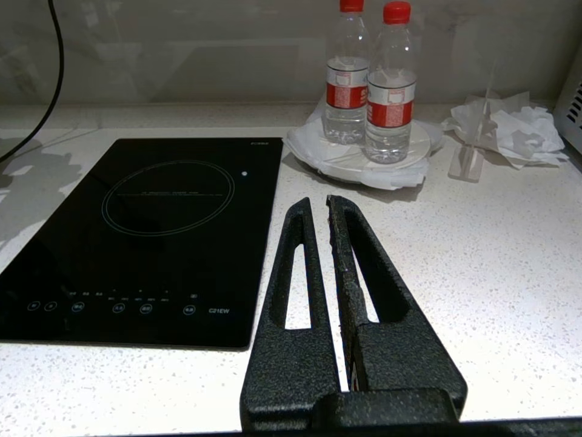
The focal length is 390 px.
Of the pair the induction cooktop seen at (147, 225) and the table seen at (511, 273), the one farther out is the induction cooktop.
The spot at (566, 325) lies at roughly 37.9 cm from the camera.
Subtracting the depth of the spot at (199, 352) from that of the spot at (205, 90) gives 35.1 cm.
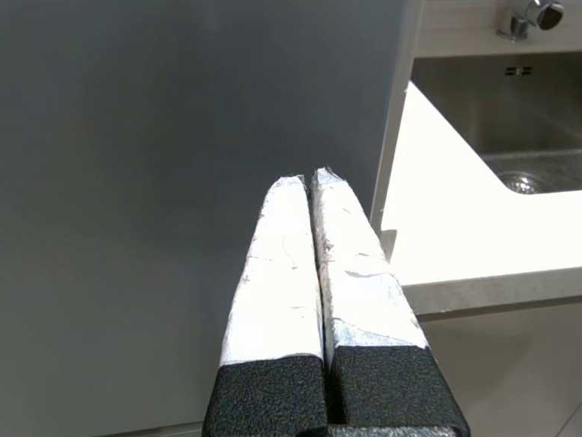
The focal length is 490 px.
Of the pair the bench seen at (533, 233) and the spot at (531, 398), the one farther out is the spot at (531, 398).
The spot at (464, 196) lies at roughly 49.8 cm from the camera.
